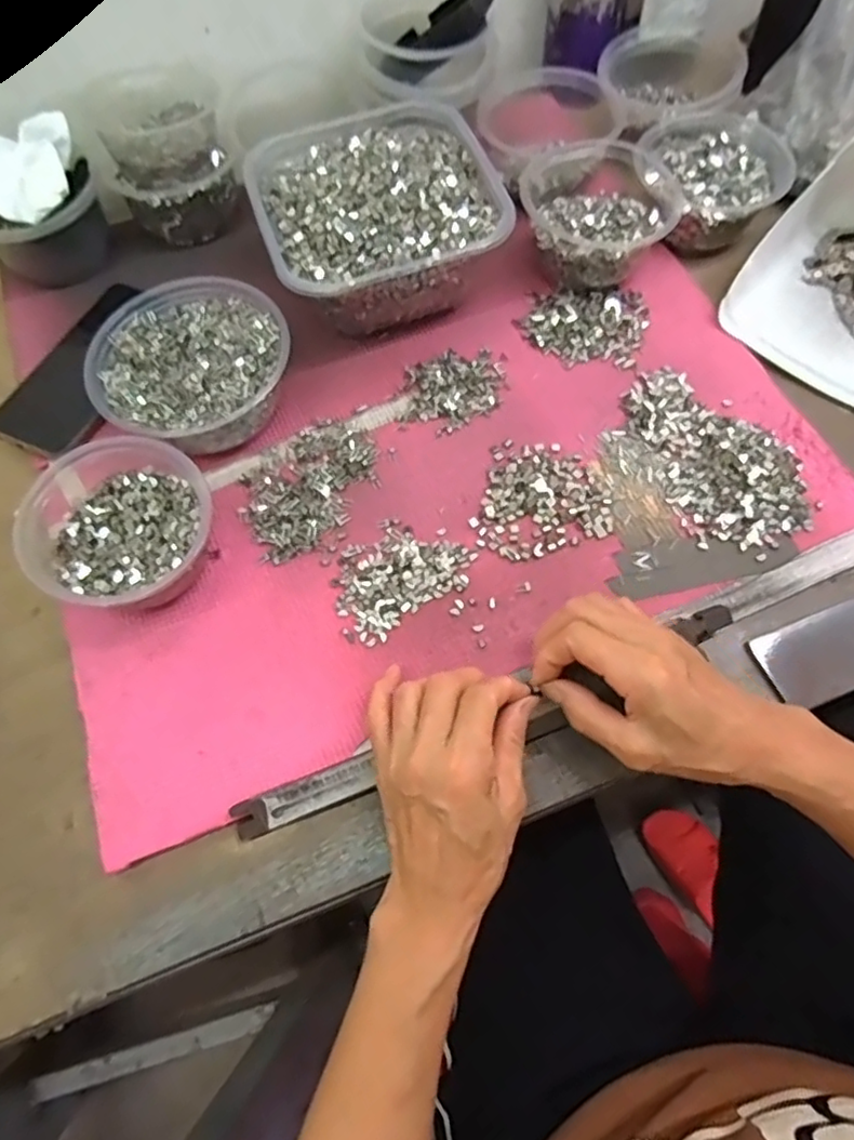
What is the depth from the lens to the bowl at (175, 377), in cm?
47.4
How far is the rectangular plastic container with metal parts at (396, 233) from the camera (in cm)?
51.3
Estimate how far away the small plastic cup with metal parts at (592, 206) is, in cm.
51.7
